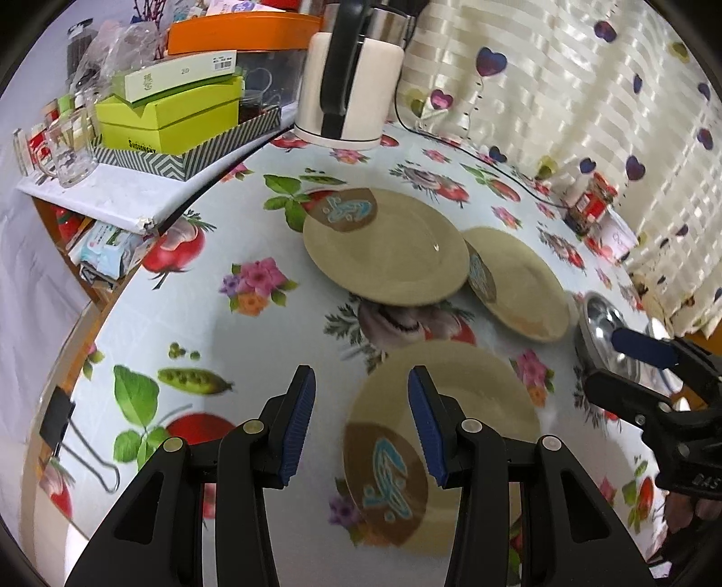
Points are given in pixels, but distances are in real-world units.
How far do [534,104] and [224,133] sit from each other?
1.847 ft

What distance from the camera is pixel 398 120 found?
0.460 meters

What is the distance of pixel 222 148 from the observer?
0.961 ft

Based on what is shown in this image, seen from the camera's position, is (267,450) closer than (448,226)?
Yes

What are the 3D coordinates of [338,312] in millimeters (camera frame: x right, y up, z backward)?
(-15, -7, -204)

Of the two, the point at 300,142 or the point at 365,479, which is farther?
the point at 300,142

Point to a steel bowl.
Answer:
[603, 325]

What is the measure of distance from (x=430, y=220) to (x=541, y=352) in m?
0.173

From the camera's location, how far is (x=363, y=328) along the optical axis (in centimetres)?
20.0

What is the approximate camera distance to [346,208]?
25.6 centimetres

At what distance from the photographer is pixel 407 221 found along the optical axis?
26.7 centimetres

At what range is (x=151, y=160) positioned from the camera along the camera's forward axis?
0.790ft

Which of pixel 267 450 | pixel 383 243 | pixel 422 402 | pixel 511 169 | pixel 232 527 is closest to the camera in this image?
pixel 232 527

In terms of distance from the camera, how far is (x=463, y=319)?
22.5cm

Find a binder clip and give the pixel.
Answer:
[68, 434]

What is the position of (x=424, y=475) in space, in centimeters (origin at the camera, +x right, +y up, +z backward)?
(4.1, -10.6, -14.4)

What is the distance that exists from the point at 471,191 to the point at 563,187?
1.147ft

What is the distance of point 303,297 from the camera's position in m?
0.204

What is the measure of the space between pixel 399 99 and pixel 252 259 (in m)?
0.466
